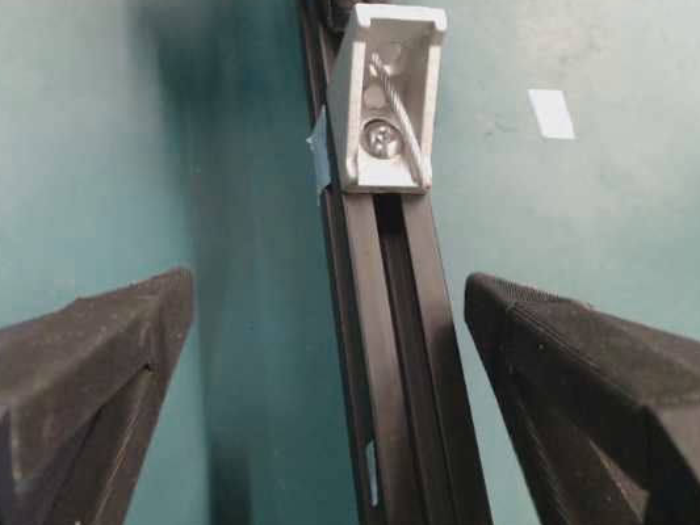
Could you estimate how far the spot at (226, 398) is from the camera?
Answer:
roughly 18.5 cm
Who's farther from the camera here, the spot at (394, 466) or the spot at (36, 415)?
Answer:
the spot at (394, 466)
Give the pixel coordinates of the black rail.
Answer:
(398, 376)
